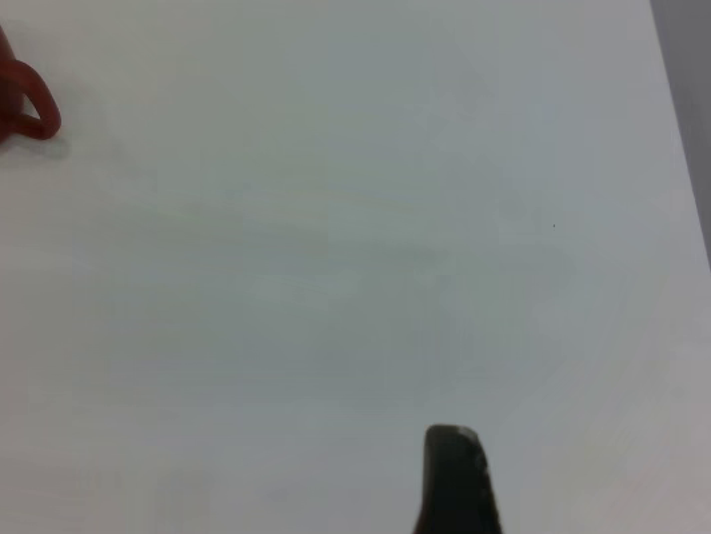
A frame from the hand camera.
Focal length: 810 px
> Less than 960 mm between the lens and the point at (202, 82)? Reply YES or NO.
YES
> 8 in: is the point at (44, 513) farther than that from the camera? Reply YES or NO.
YES
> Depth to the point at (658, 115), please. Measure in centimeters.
63.6 cm
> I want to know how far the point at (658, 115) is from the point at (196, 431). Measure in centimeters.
42.0 cm
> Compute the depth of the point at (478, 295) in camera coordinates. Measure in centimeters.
54.1 cm
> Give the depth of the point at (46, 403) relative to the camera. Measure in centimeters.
47.0 cm
